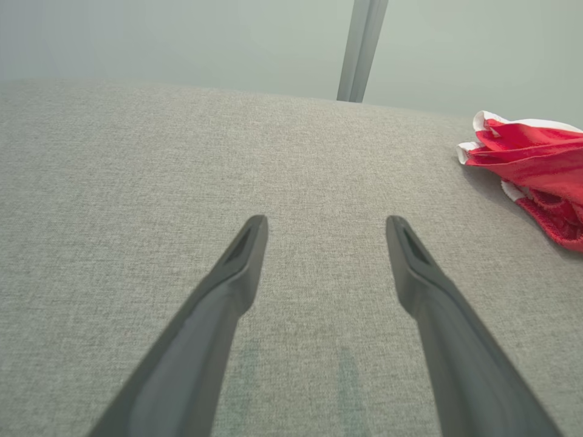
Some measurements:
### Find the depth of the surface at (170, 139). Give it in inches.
10.6 inches

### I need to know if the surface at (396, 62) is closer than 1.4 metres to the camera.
Yes

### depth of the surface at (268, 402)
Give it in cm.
13.6 centimetres

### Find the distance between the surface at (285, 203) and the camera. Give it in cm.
22.0 centimetres

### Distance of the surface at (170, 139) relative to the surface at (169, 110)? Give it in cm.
6.6 centimetres

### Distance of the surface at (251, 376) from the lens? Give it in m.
0.143 metres

